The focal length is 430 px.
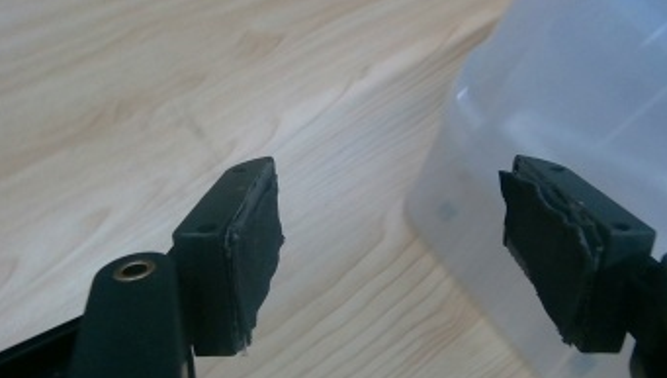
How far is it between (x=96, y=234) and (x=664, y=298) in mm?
263

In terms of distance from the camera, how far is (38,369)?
0.226ft

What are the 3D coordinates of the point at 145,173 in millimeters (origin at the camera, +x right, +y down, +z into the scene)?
(-114, -9, 267)

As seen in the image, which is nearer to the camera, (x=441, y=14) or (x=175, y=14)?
(x=175, y=14)

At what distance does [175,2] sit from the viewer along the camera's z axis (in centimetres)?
33.0

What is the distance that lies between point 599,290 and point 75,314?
24.5cm

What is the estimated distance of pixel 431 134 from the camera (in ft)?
0.981

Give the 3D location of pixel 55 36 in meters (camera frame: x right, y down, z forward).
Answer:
(-0.190, -0.105, 0.305)

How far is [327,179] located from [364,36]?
130 mm

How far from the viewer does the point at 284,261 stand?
0.251 metres

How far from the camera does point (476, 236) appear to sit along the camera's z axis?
0.873 feet

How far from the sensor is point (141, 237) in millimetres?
250

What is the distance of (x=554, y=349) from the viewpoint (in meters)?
0.239

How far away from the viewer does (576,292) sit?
0.075 meters

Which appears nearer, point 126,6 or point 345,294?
point 345,294

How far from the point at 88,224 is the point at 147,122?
0.073 meters

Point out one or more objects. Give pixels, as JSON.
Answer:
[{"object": "box wall", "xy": [636, 106]}]

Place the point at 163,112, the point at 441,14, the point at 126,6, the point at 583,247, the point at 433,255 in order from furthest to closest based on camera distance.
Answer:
the point at 441,14, the point at 126,6, the point at 163,112, the point at 433,255, the point at 583,247
